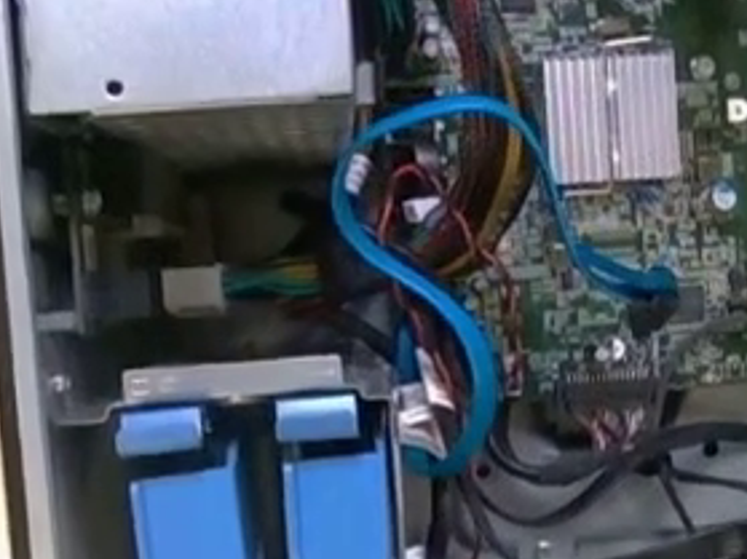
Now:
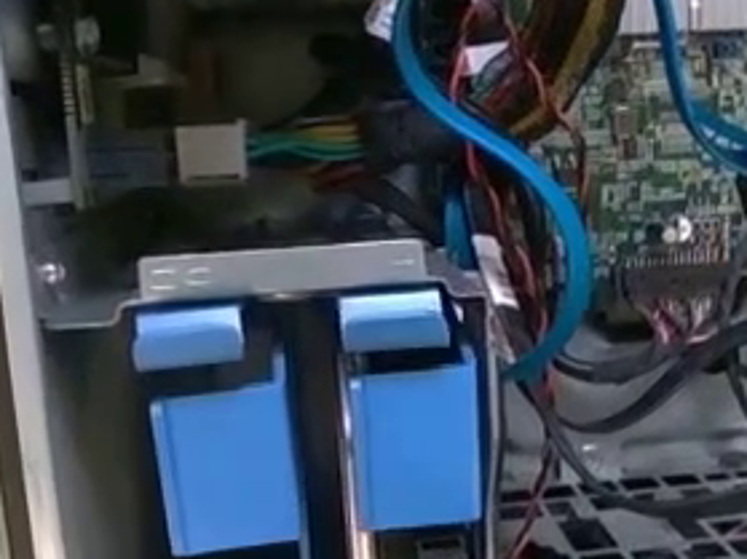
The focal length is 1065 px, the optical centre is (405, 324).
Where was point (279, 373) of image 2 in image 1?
[231, 459]
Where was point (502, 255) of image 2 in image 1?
[437, 370]
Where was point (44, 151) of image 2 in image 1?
[56, 290]
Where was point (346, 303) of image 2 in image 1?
[282, 404]
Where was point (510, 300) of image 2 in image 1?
[450, 407]
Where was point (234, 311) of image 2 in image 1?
[196, 411]
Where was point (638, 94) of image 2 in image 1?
[572, 234]
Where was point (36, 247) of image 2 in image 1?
[47, 363]
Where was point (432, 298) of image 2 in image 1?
[348, 400]
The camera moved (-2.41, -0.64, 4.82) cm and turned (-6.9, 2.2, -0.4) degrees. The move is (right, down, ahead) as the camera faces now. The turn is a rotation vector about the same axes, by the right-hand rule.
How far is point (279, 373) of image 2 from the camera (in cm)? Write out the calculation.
Same point in image 1: (231, 459)
Lens distortion: small
Without the rotation = (231, 459) rotated by (6.9, -2.2, 0.4) degrees = (190, 329)
Parallax in x = 190 - 279 = -89 px
Pixels from centre = 190 - 405 = -215 px
Depth = (focal length × move right - pixels from centre × move ahead) / parallax = (1065 × (-2.41) - (-215) × 4.82) / (-89) = (-2566.65 - (-1036.3)) / (-89) = -1530.35 / (-89) = 17.2 cm
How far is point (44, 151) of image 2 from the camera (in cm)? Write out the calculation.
Same point in image 1: (56, 290)
Lens distortion: small
Without the rotation = (56, 290) rotated by (6.9, -2.2, 0.4) degrees = (6, 156)
Parallax in x = 6 - 44 = -38 px
Pixels from centre = 6 - 405 = -399 px
Depth = (focal length × move right - pixels from centre × move ahead) / parallax = (1065 × (-2.41) - (-399) × 4.82) / (-38) = (-2566.65 - (-1923.18)) / (-38) = -643.47 / (-38) = 16.9 cm
